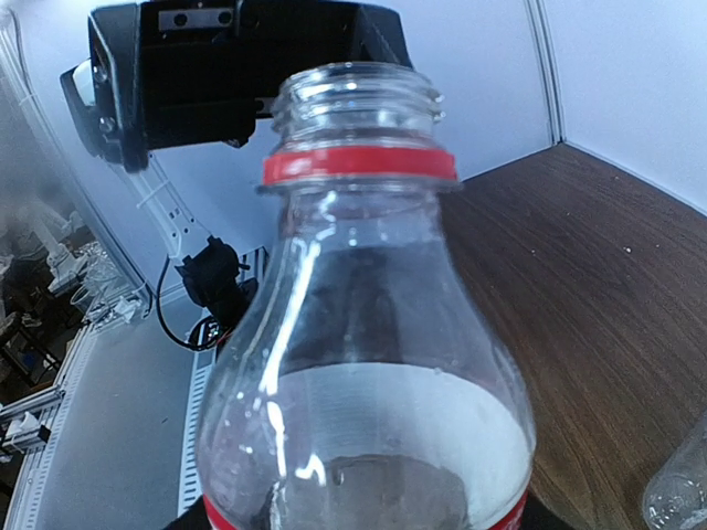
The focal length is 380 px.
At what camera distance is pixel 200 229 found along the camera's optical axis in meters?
0.51

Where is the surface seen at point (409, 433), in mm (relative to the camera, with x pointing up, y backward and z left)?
(-25, -50, -7)

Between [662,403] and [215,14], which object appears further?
[662,403]

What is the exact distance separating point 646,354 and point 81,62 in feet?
3.11

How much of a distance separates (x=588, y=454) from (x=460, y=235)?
0.39 metres

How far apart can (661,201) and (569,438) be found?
441 mm

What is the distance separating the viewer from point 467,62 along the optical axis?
65.4 cm

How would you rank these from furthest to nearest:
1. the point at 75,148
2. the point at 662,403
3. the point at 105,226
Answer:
the point at 105,226 > the point at 75,148 > the point at 662,403

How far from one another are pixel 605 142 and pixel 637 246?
1.045ft

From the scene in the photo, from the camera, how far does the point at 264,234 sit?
30.04 inches

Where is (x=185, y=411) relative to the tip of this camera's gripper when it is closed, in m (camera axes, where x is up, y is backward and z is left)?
(-0.155, -0.370, 0.247)

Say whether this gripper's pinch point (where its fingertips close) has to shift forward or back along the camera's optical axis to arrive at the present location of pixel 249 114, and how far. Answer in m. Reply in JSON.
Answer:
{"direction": "forward", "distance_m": 0.063}

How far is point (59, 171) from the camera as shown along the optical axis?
565 mm

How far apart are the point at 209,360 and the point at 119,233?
0.37 m

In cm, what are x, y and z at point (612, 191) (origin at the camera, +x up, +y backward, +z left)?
(12.2, -53.2, -43.3)

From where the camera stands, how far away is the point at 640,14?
38.4 centimetres

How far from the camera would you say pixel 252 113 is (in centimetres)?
15.5

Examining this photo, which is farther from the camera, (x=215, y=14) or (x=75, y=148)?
(x=75, y=148)

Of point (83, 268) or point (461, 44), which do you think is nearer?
point (461, 44)

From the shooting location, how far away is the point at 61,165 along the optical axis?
0.56 meters

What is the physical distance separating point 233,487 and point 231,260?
518 mm

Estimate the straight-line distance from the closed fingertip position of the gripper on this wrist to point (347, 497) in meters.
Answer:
0.05

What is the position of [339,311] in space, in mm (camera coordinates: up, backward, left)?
(-7, -57, 3)

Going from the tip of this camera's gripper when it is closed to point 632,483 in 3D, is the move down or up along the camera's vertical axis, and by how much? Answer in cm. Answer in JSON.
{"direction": "down", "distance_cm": 13.3}

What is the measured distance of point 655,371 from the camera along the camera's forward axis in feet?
0.94

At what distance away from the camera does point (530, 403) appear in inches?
12.81

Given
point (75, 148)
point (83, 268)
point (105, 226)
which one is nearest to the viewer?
point (75, 148)
